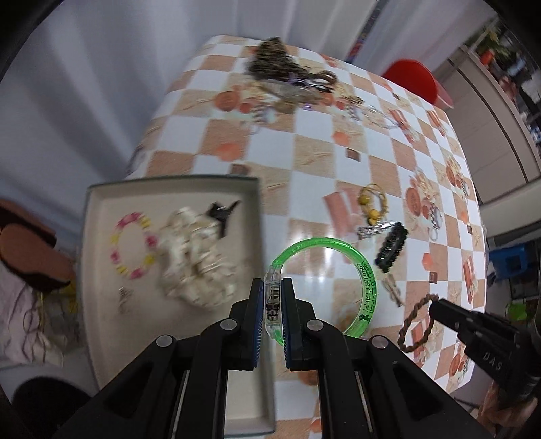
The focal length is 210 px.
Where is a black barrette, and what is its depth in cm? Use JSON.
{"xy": [392, 247], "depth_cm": 26.1}
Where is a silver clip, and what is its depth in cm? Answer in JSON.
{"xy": [375, 229], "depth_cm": 27.0}
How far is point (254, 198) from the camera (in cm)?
22.5
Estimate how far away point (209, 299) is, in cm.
19.2
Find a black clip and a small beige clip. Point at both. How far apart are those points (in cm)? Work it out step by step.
Black clip: at (221, 215), depth ~ 21.6 cm
Small beige clip: at (394, 290), depth ~ 25.4 cm
Gap across the image ~ 24.9 cm
Depth gap = 25.4 - 21.6 = 3.8 cm
Straight-line distance = sqrt(gap across the image**2 + depth gap**2) = sqrt(24.9**2 + 3.8**2) = 25.2 cm
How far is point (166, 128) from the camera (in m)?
0.25
